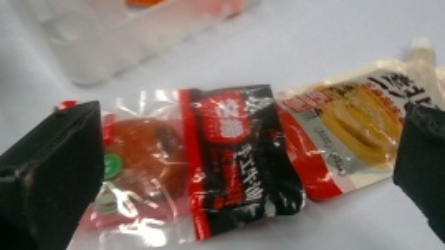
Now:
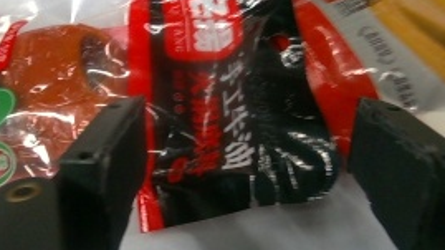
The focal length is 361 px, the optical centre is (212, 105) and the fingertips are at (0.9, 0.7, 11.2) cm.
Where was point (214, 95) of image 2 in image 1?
[235, 162]
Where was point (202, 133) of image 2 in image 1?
[230, 183]
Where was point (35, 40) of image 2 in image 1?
[127, 127]
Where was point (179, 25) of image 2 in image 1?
[211, 121]
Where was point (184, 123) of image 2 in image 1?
[220, 178]
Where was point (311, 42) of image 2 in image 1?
[288, 134]
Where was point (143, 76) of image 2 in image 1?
[193, 151]
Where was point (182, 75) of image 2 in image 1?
[216, 151]
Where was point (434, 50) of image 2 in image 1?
[353, 141]
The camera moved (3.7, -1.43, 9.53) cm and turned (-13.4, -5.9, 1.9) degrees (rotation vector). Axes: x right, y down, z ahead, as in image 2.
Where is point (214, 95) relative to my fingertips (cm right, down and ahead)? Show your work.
In image 1: (235, 162)
Lens distortion: small
Without the rotation = (235, 162) rotated by (13.4, 5.9, -1.9) degrees = (273, 76)
Disparity in x = 273 - 214 = 59 px
Pixels from centre = 273 - 212 = 61 px
Depth = (focal length × move right - pixels from centre × move ahead) / disparity = (361 × 3.7 - 61 × 9.53) / 59 = (1335.7 - 581.33) / 59 = 754.37 / 59 = 12.8 cm
Right of the camera = (x - centre x) × depth / focal length = (214 - 212) × 12.8 / 361 = 0.1 cm
Down from the camera = (y - centre y) × depth / focal length = (95 - 105) × 12.8 / 361 = -0.4 cm
From the fingertips = (right, down, depth) - fingertips = (0.1, -0.4, 12.8) - (0.9, 0.7, 11.2) = (-0.8, -1.1, 1.6) cm
Between the fingers? no
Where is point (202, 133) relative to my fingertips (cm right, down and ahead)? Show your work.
In image 1: (230, 183)
Lens distortion: small
Without the rotation = (230, 183) rotated by (13.4, 5.9, -1.9) degrees = (268, 96)
Disparity in x = 268 - 202 = 66 px
Pixels from centre = 268 - 212 = 56 px
Depth = (focal length × move right - pixels from centre × move ahead) / disparity = (361 × 3.7 - 56 × 9.53) / 66 = (1335.7 - 533.68) / 66 = 802.02 / 66 = 12.2 cm
Right of the camera = (x - centre x) × depth / focal length = (202 - 212) × 12.2 / 361 = -0.3 cm
Down from the camera = (y - centre y) × depth / focal length = (133 - 105) × 12.2 / 361 = 0.9 cm
From the fingertips = (right, down, depth) - fingertips = (-0.3, 0.9, 12.2) - (0.9, 0.7, 11.2) = (-1.2, 0.2, 1.0) cm
Between the fingers? maybe
